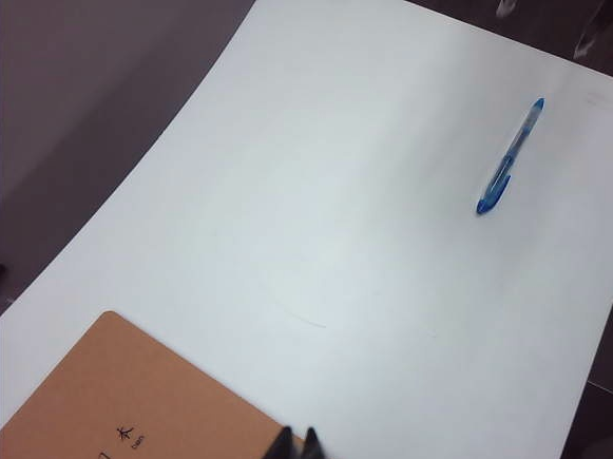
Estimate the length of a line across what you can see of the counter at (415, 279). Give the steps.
Real span ≈ 44.0 cm
Edge pixels: (124, 182), (598, 341)
Span in the image = √((598 − 124)² + (341 − 182)²) = 500 px
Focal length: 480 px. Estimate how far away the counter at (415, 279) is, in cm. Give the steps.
Distance = focal length × real span ÷ span in the image = 480 × 44.0 ÷ 500 = 42.2 cm
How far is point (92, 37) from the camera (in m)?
0.74
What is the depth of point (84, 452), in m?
0.35
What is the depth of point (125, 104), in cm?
86.7
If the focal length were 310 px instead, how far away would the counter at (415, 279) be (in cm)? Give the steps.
Distance = focal length × real span ÷ span in the image = 310 × 44.0 ÷ 500 = 27.3 cm
